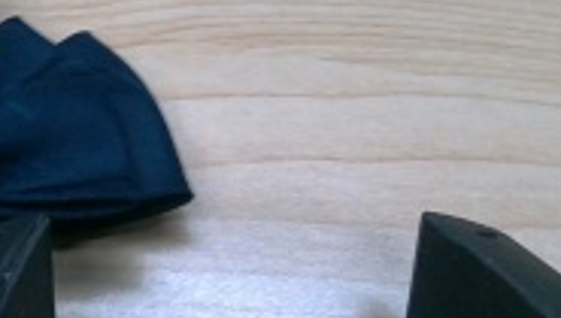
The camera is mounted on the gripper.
So which is further, pixel column 192, row 249 or pixel column 307, row 13? Answer: Pixel column 307, row 13 sits farther back.
Say how far pixel column 156, row 131 is from pixel column 192, row 249. Roughly is fine. Answer: Roughly 2 centimeters in a straight line.
Please determine how far apart pixel column 535, row 204 and pixel column 71, row 274 are. Roughly is fine. Answer: Estimated: 9 centimeters.
If I'm looking through this camera, how far away is pixel column 71, row 274? Roughly is fine. Answer: 11 centimeters.
So how far is pixel column 153, row 155 from pixel column 307, row 13? Roughly is fine. Answer: Approximately 6 centimeters.
does the camera sit more than 6 centimeters from pixel column 292, row 49 Answer: yep
Tell me the distance between the camera and pixel column 535, row 204. Roughly is fine. Answer: About 13 centimeters.
Is the gap between the camera and pixel column 156, row 131 smaller than 4.9 centimeters? Answer: nope
